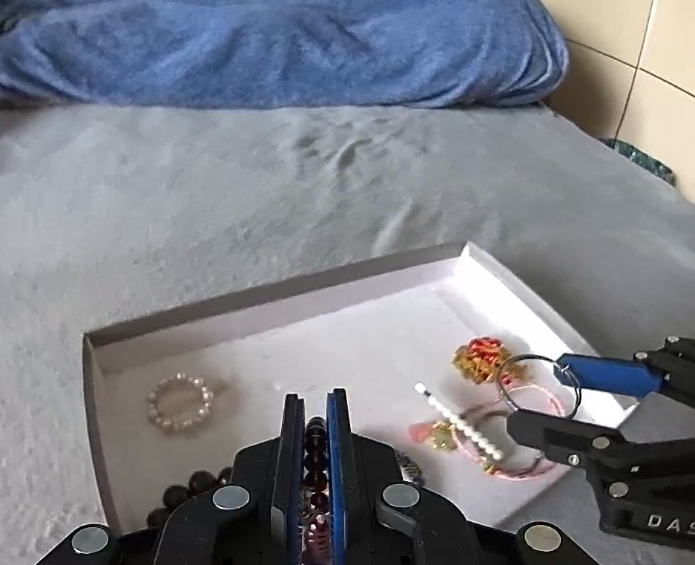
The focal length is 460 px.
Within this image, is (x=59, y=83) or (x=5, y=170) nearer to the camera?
(x=5, y=170)

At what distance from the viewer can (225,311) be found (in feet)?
0.897

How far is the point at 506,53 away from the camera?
0.805m

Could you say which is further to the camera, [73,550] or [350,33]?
[350,33]

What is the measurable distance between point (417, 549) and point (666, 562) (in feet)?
0.816

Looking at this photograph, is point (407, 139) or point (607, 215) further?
point (407, 139)

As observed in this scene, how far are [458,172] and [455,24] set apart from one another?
1.476ft

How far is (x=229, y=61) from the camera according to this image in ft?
2.362

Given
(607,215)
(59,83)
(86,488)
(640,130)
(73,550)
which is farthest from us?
(640,130)

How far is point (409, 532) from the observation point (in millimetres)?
71

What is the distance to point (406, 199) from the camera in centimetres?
48.7

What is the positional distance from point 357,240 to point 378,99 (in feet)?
1.662

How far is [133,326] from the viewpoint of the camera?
24.4 cm

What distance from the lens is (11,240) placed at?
0.338 metres

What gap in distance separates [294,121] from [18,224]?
17.04 inches

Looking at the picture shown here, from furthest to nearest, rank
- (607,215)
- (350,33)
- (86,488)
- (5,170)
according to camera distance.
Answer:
(350,33)
(607,215)
(5,170)
(86,488)

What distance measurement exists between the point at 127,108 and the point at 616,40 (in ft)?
4.906

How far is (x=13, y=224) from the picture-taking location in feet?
1.174

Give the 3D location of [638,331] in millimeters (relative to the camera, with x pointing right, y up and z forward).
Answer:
(269, -42, 358)

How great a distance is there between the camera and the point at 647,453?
0.133 metres

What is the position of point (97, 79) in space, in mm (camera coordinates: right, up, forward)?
(-427, 359, 652)

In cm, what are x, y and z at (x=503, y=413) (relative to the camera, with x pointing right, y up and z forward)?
(9.8, -8.0, 26.5)

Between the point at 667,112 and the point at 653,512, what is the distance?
4.841 feet
